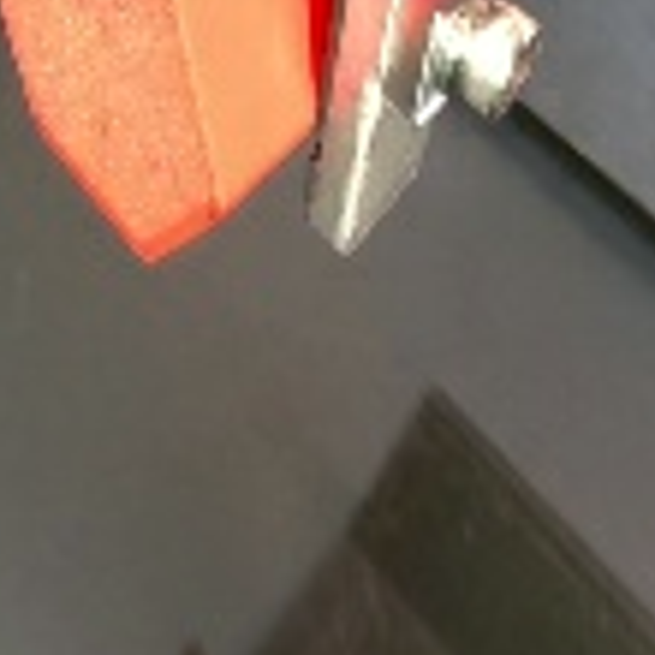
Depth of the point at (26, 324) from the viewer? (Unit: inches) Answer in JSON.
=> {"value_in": 11.4}
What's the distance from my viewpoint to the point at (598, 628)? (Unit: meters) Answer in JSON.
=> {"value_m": 0.253}
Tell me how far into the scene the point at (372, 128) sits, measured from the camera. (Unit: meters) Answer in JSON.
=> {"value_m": 0.115}
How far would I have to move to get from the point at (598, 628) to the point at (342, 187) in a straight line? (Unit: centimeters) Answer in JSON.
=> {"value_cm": 16.1}
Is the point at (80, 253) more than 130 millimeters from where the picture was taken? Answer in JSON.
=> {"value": true}
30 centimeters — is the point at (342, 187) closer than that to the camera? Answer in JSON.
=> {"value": true}
